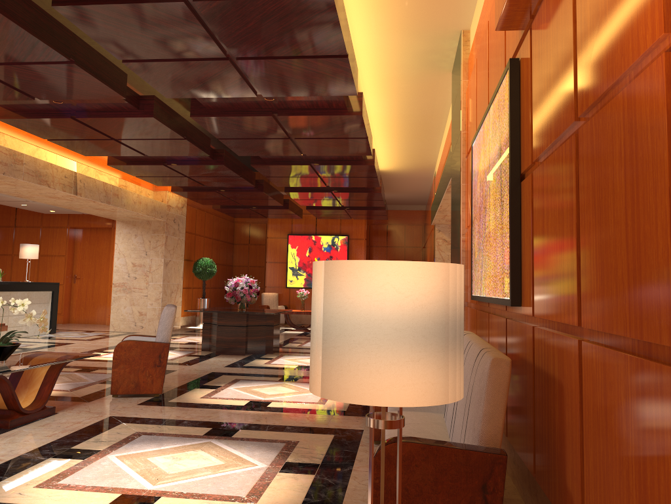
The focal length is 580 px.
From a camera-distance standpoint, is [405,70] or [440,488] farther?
[405,70]

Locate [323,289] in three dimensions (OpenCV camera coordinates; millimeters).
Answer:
(-25, 126, 1203)

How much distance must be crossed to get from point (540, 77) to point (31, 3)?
4.30 metres

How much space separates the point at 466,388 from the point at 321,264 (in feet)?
6.31

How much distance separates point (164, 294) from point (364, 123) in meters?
8.94

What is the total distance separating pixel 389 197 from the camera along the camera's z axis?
19202 millimetres

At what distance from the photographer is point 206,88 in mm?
6206

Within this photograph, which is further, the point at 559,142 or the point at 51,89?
the point at 51,89

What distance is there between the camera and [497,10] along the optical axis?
3356 millimetres

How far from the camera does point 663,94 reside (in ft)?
4.92

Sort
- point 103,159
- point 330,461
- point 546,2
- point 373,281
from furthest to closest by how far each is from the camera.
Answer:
point 103,159 > point 330,461 > point 546,2 > point 373,281

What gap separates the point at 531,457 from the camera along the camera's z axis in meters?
2.97

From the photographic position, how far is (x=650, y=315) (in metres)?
1.56

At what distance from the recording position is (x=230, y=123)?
7.53 metres

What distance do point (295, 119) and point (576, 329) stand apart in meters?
5.45

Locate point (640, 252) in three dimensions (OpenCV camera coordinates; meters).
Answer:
(0.86, 0.07, 1.63)

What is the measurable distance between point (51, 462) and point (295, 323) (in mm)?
14785

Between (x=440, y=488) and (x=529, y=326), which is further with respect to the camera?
(x=529, y=326)

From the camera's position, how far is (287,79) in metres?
5.85

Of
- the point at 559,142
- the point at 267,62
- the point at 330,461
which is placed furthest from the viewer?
the point at 267,62

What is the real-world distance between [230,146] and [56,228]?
9.82 meters

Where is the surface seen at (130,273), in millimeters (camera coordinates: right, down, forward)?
(-5112, 1108, 14449)

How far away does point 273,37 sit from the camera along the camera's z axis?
4.88m
